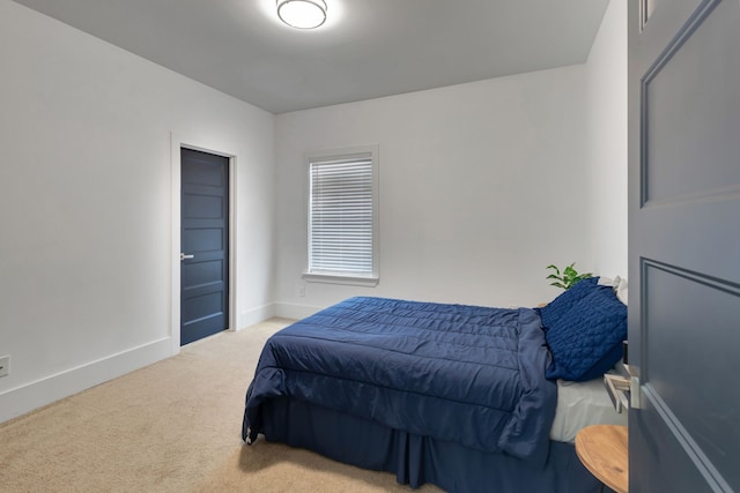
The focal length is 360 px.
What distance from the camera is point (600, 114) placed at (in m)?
2.74

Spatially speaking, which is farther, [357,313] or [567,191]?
[567,191]

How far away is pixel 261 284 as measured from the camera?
184 inches

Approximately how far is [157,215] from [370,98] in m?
2.58

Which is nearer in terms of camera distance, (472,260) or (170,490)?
(170,490)

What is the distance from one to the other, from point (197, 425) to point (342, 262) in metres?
2.51

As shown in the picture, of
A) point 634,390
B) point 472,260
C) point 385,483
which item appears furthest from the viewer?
point 472,260

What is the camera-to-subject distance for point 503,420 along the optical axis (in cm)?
156

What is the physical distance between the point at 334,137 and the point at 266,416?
3.30 meters

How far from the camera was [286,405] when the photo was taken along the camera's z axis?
208 centimetres

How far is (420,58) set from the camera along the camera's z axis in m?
3.17

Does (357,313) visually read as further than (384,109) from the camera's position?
No

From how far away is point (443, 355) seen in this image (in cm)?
184

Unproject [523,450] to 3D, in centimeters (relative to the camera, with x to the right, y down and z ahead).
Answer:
(63, 84, 148)

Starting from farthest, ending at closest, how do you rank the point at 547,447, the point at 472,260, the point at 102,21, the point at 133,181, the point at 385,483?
the point at 472,260 > the point at 133,181 > the point at 102,21 > the point at 385,483 > the point at 547,447

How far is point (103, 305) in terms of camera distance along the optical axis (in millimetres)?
2957

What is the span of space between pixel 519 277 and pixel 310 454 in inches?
101

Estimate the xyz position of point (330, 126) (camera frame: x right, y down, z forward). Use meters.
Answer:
(-0.50, -1.50, 4.46)

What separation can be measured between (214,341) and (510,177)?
3.58 metres

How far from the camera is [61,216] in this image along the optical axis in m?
2.67

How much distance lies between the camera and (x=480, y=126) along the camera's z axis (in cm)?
369

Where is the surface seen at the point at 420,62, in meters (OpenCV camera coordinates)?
(0.46, -1.67, 3.25)

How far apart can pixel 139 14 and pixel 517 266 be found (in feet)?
12.4
